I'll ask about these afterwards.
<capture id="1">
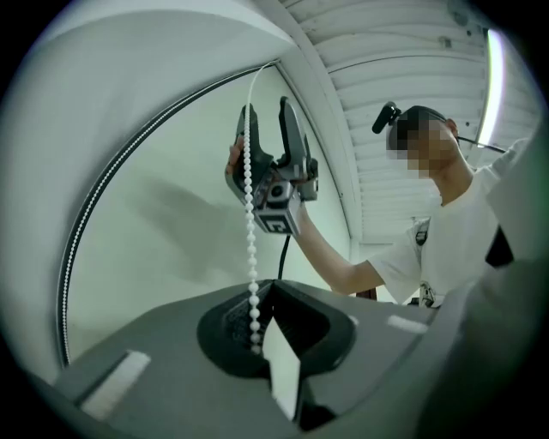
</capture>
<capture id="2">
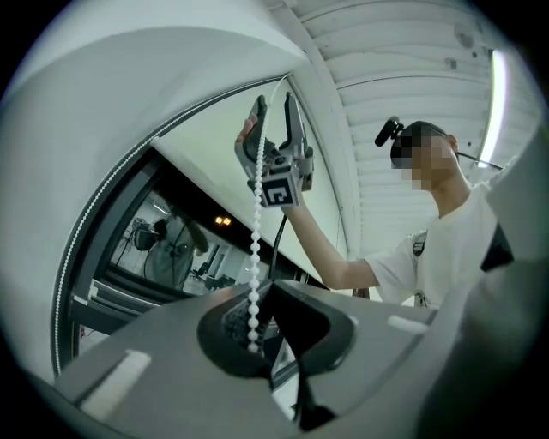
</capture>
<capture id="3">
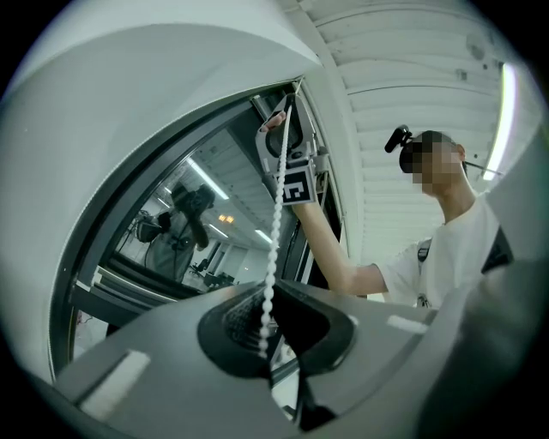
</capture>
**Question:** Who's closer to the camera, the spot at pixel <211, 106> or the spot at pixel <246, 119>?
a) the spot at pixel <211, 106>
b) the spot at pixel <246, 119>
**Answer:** a

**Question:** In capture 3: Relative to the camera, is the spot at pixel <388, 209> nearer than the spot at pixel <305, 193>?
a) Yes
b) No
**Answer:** b

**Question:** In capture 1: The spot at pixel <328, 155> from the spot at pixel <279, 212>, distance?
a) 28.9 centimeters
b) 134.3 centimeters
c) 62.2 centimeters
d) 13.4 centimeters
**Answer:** b

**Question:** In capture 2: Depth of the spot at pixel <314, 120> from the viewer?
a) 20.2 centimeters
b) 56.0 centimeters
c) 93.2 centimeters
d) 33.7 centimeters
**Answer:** c

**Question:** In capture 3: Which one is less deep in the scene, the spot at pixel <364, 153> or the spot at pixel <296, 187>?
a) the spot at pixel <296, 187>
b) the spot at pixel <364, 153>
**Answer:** a

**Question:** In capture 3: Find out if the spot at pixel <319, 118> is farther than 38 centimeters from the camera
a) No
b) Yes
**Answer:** b

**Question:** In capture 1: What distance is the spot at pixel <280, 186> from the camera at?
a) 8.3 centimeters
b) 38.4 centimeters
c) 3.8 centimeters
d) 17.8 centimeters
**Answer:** d

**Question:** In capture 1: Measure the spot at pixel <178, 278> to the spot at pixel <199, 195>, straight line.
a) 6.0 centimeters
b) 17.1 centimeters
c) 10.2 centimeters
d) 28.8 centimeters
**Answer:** b

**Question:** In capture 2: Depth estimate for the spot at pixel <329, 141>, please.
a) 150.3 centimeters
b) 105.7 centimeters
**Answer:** b

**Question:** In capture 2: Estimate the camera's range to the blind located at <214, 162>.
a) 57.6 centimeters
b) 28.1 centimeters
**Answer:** b

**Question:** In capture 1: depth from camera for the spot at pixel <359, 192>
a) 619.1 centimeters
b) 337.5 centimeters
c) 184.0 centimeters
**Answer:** c

